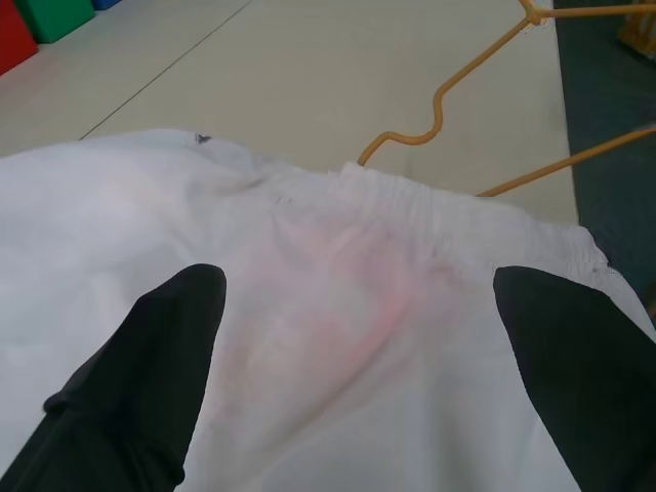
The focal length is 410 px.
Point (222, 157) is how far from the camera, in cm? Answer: 24.7 cm
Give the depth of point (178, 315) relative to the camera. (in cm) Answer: 7.6 cm
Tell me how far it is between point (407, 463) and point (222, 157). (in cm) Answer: 19.1 cm
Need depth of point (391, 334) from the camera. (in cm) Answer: 17.9 cm
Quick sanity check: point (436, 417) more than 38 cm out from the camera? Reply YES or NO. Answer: NO
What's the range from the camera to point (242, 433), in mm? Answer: 149 mm
